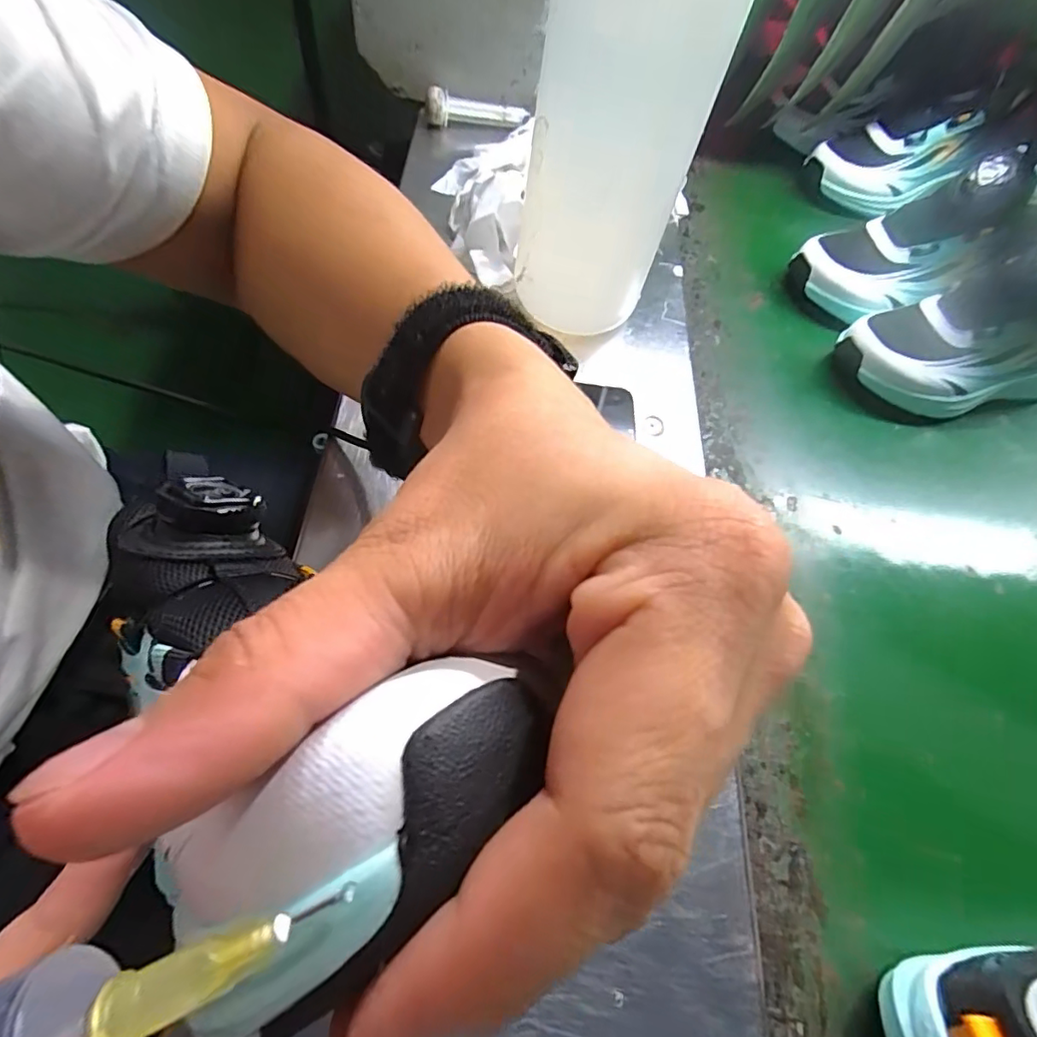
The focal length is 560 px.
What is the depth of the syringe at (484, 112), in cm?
49.7
